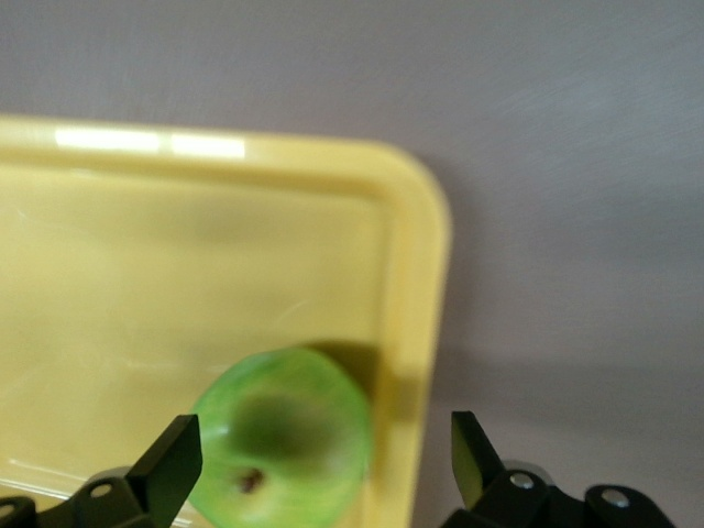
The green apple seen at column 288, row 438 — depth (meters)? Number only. 0.158
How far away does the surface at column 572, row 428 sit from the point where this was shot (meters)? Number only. 0.205
